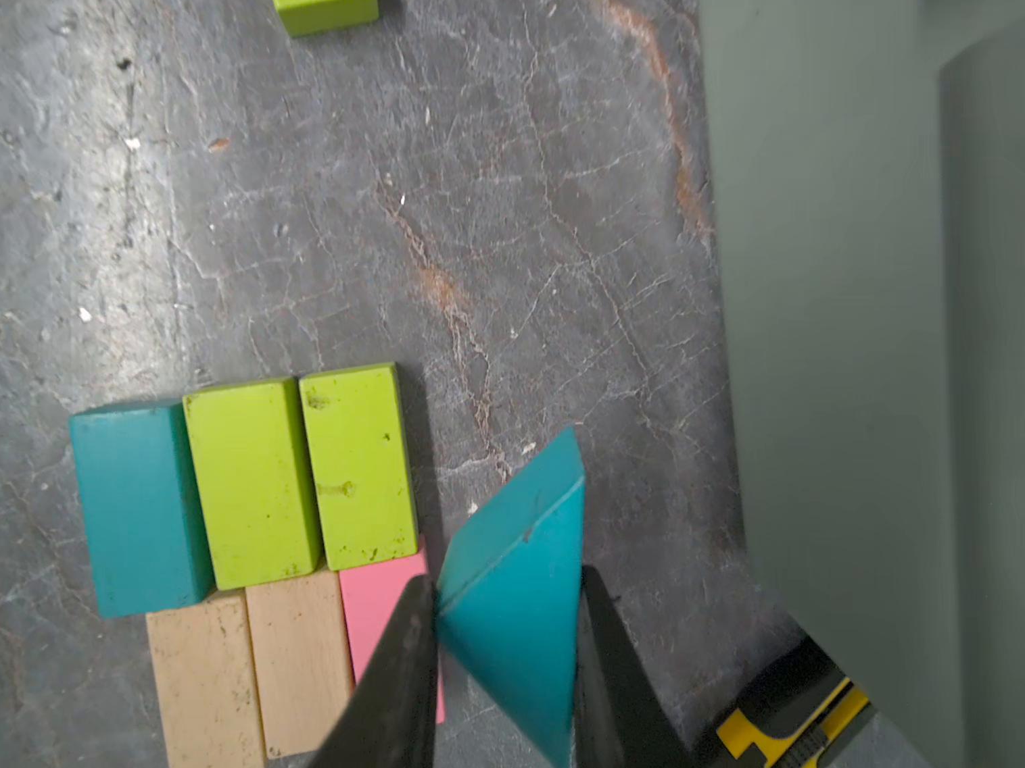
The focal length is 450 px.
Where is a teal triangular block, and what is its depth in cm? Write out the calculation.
Location: (508, 579)
Edge pixels: (439, 593), (577, 600)
Size in the image = √((577 − 439)² + (600 − 593)²) = 138 px
True size ≈ 2.5 cm
Depth = focal length × true size / size in the image = 450 × 2.5 / 138 = 8.2 cm
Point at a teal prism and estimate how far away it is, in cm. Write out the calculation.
Location: (143, 521)
Edge pixels: (125, 404), (158, 610)
Size in the image = √((158 − 125)² + (610 − 404)²) = 209 px
True size ≈ 6.2 cm
Depth = focal length × true size / size in the image = 450 × 6.2 / 209 = 13.3 cm
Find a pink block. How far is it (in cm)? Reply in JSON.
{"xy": [373, 585], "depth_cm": 15.4}
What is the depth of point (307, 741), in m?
0.155
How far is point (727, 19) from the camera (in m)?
0.142
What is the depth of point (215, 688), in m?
0.149
